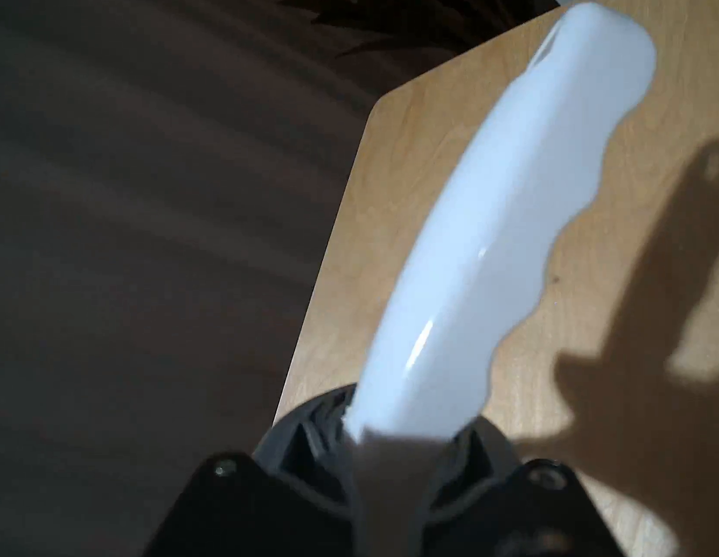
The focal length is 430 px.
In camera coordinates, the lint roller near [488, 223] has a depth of 3 inches.
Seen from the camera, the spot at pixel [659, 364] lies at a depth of 5 inches.
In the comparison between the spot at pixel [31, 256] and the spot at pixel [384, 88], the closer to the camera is the spot at pixel [31, 256].
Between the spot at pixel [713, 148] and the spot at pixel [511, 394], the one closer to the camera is the spot at pixel [713, 148].
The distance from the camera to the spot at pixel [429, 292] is 3 inches.
